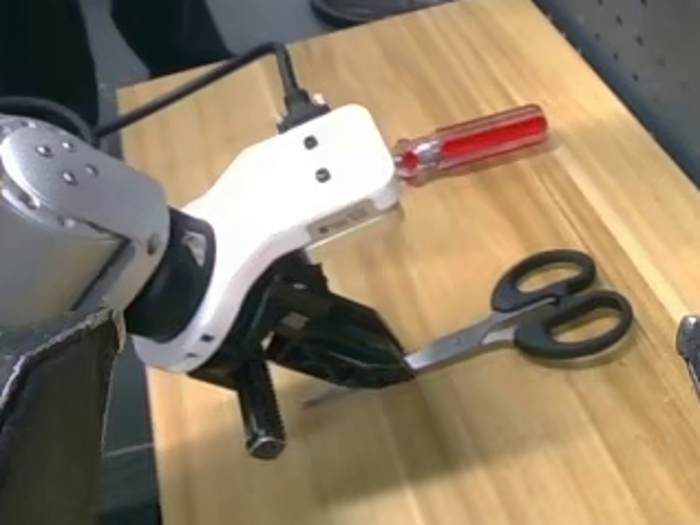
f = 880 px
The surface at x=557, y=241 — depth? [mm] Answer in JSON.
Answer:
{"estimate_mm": 432}
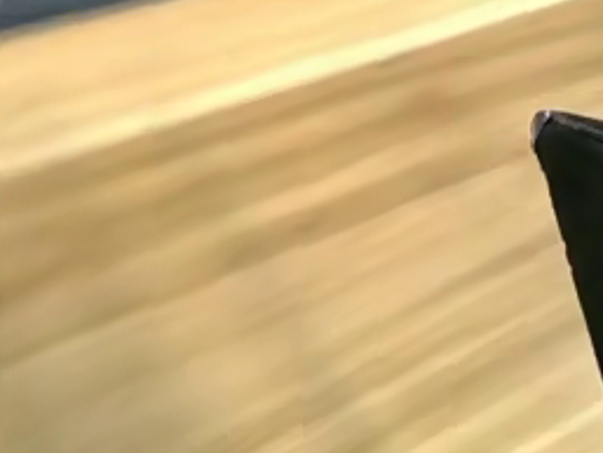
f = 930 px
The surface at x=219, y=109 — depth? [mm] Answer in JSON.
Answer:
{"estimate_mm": 312}
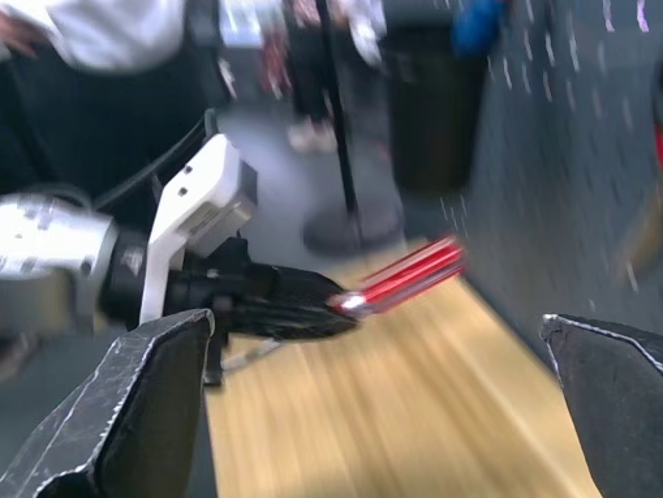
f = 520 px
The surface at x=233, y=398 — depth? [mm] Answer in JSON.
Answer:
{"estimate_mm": 457}
